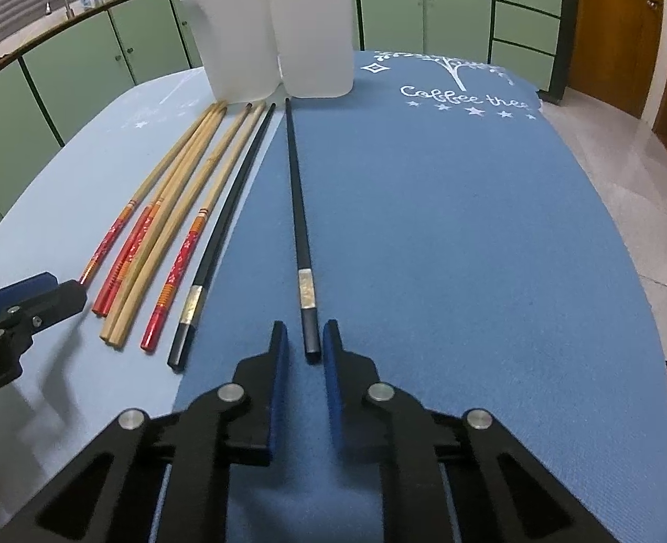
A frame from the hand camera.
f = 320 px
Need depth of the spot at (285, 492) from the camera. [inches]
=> Around 3.7 in
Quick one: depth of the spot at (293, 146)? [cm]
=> Around 20.9 cm
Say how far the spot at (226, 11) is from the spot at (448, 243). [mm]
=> Around 250 mm
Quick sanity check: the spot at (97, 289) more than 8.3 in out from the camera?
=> No
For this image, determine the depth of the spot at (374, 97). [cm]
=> Around 25.6 cm
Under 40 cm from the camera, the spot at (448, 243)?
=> Yes
